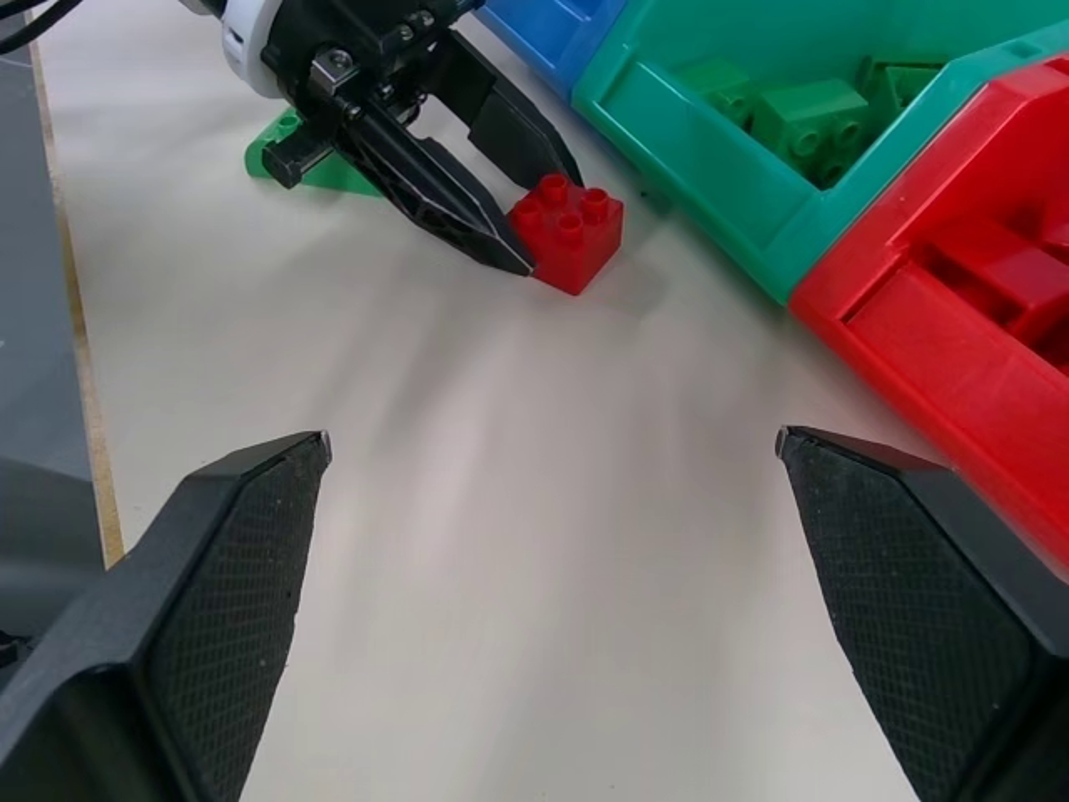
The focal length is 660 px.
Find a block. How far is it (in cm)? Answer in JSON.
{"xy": [570, 226], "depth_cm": 21.6}
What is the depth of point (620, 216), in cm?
22.5
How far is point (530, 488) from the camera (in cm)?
17.8
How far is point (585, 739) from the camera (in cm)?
13.9
